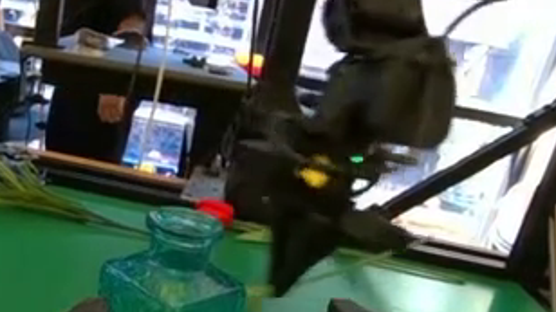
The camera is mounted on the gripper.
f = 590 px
What's the camera depth reading for the spot at pixel (58,285)? Reply in plain English. Answer: The z-distance from the camera to the spot at pixel (58,285) is 19.3 in.
Measured from the camera, is the spot at pixel (8,289) farther than the spot at pixel (143,62)? Answer: No.
What's the camera's distance to the spot at pixel (309,246)? Reply in plain English. Answer: In this image, the depth of the spot at pixel (309,246) is roughly 19.8 in.
Tell me which of the spot at pixel (416,136) and the spot at pixel (60,58) sits nearer to the lens. Reply in plain English. Answer: Between the spot at pixel (416,136) and the spot at pixel (60,58), the one closer to the camera is the spot at pixel (416,136).
